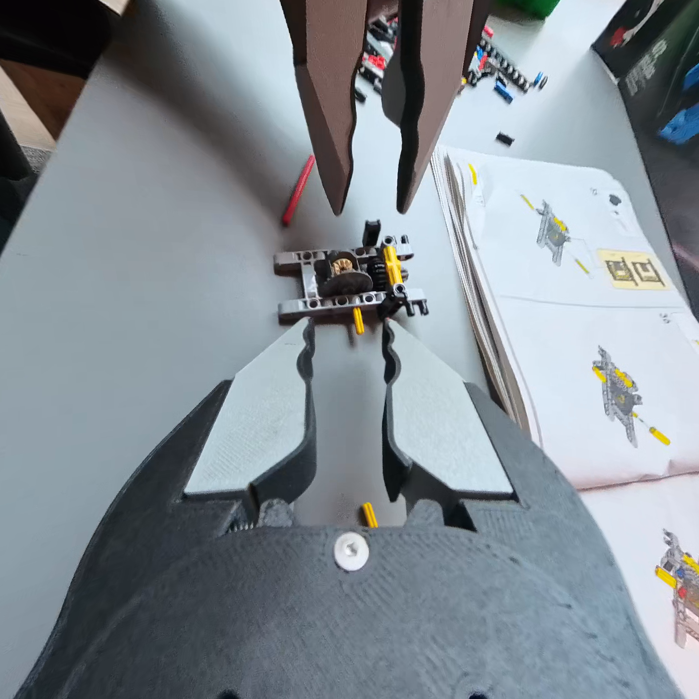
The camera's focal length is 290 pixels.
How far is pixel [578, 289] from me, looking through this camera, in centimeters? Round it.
22 centimeters.
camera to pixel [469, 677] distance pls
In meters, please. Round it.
Looks like 0.04 meters.
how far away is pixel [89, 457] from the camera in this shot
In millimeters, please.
Close to 128 millimeters.
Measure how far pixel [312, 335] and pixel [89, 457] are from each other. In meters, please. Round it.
Close to 0.11 meters.
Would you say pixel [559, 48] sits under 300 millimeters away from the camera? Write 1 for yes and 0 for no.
0
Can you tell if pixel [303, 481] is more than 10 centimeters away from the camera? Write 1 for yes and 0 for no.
0
